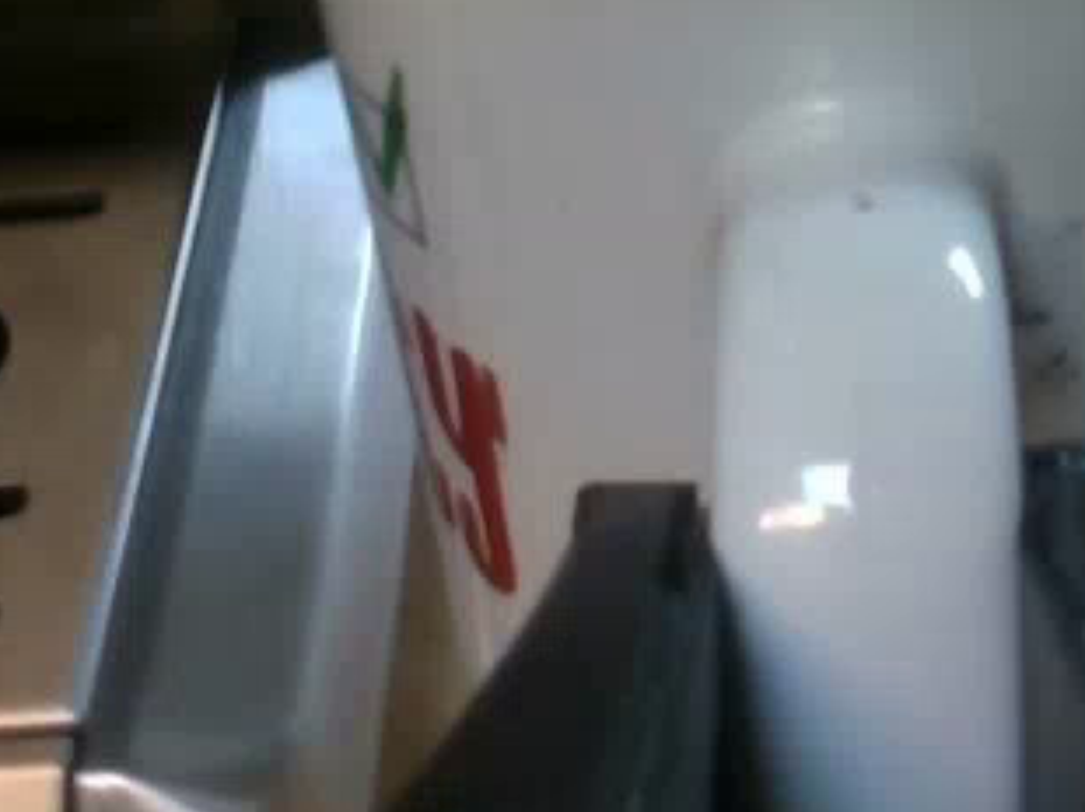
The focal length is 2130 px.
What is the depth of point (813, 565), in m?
0.102
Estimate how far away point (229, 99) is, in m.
0.310
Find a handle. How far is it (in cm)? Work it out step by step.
Pixel: (866, 407)
Edge pixels: (722, 558), (1016, 558)
Size in the image = 1016 - 722 = 294 px
Physical size: about 1.4 cm
Depth = focal length * physical size / size in the image = 2130 * 1.4 / 294 = 10.1 cm
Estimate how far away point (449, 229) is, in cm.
14.8
